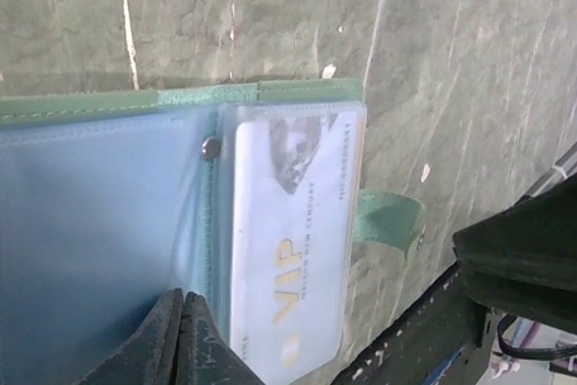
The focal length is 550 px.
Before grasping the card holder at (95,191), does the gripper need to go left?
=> yep
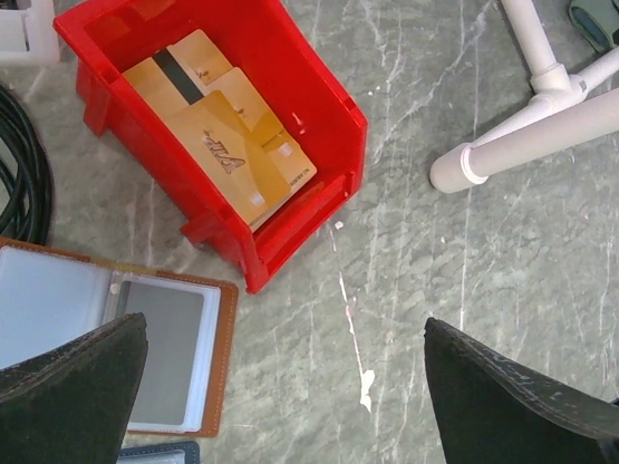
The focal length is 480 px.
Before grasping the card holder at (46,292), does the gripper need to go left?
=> yep
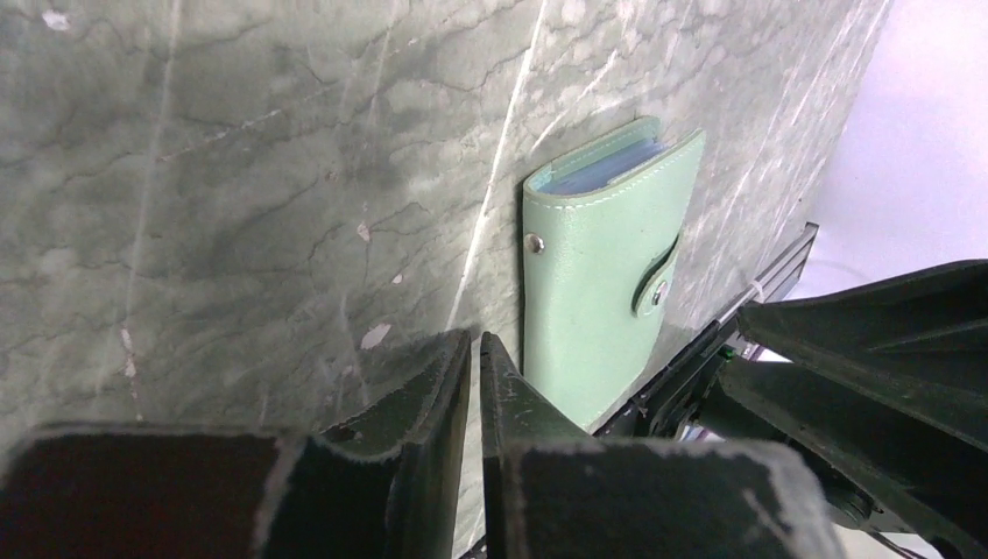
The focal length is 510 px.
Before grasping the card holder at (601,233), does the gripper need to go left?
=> nope
